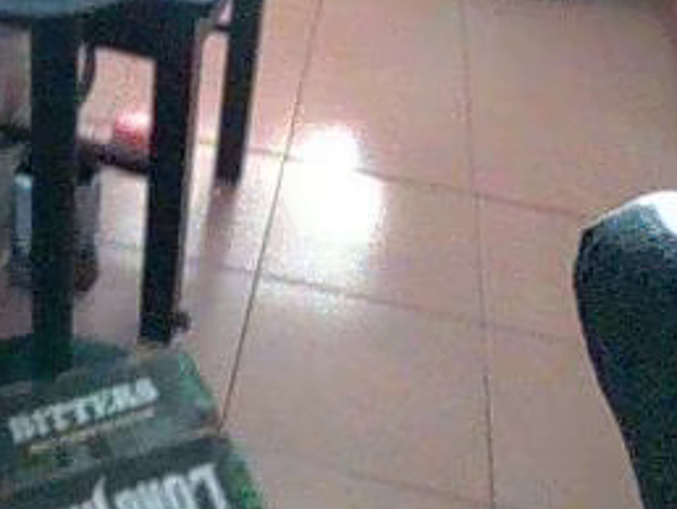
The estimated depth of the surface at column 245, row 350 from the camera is 47 inches.
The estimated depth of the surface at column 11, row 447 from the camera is 33 inches.
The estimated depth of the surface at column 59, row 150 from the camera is 31 inches.
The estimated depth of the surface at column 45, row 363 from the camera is 36 inches.
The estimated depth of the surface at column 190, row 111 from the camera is 39 inches.
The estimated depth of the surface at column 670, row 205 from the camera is 4 inches.
